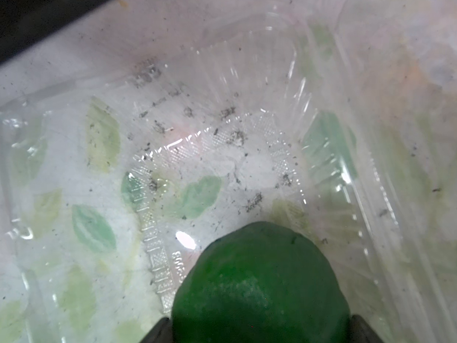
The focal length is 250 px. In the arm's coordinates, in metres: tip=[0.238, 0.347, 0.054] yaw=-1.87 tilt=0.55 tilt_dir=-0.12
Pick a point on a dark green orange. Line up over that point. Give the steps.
Dark green orange: at (259, 307)
Going straight down, the gripper lands at: (260, 326)
Offset right in the picture ≈ 0.001 m
Offset up in the picture ≈ 0.013 m
Picture right, in the arm's axes = (cos(yaw), sin(yaw)) = (cos(-1.87), sin(-1.87)) = (-0.295, -0.956)
Picture up, in the arm's axes = (-sin(yaw), cos(yaw)) = (0.956, -0.295)
Move = offset right × picture right + offset up × picture up = 0.001 × (-0.295, -0.956) + 0.013 × (0.956, -0.295) = (0.012, -0.005) m
Goal = tip + move = (0.238, 0.347) + (0.012, -0.005) = (0.250, 0.342) m
Length of the move = √(0.012² + (-0.005)²) = 0.013 m
Lined up before moving (within 0.02 m)? 0.013 < 0.02, so yes
